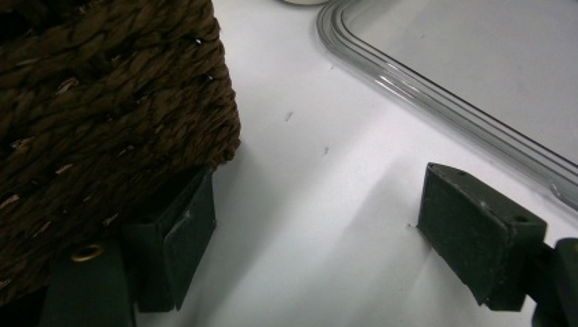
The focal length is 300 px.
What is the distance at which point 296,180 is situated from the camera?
0.11m

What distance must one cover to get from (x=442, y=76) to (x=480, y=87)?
0.056 feet

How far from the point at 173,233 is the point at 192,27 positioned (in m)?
0.04

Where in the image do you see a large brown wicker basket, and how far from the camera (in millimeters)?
(102, 102), 62 millimeters

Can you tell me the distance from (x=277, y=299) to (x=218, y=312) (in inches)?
0.69

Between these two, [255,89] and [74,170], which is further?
[255,89]

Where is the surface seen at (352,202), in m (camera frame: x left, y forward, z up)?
(-0.023, 0.105, -0.014)

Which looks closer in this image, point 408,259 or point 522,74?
point 408,259

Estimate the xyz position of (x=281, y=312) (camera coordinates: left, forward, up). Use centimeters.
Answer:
(0.2, 8.7, -4.4)

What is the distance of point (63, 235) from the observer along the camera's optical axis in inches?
2.93

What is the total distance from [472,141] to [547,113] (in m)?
0.04

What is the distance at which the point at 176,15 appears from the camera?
0.06 meters

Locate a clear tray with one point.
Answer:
(476, 67)

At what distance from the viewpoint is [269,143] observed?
11.6cm

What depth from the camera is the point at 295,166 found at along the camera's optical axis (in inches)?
4.38

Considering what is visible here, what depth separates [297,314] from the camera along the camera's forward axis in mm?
87

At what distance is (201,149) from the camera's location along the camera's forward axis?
9.4 cm

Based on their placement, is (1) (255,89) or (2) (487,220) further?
(1) (255,89)

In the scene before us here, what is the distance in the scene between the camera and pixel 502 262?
6.0 cm
